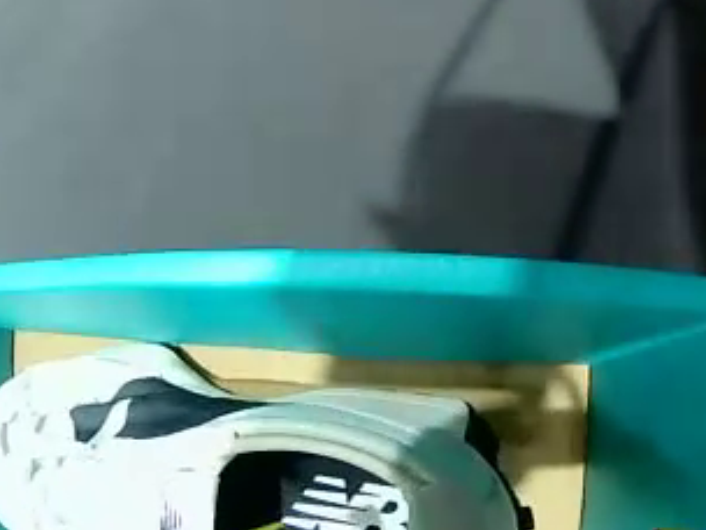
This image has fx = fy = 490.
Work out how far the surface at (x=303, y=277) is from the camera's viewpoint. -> Approximately 10.5cm
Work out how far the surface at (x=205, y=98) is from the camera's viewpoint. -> Approximately 28.9cm
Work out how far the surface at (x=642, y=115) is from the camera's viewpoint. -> Approximately 24.2cm
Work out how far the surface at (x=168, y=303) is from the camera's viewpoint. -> Approximately 13.4cm
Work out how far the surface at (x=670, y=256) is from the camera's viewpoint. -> Approximately 22.4cm
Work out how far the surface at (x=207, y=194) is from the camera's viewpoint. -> Approximately 27.4cm
